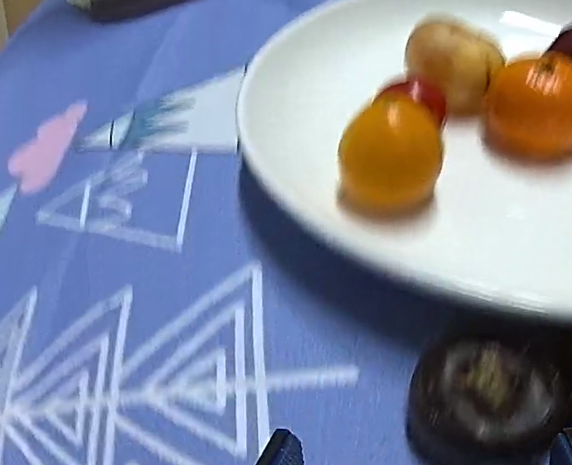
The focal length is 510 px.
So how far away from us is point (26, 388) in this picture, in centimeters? 17.3 centimeters
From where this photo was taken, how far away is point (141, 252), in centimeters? 20.9 centimeters
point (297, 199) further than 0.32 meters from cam nope
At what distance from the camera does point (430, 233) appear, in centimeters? 17.5 centimeters
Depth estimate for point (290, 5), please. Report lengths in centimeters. 37.9 centimeters
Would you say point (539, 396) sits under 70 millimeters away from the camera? nope
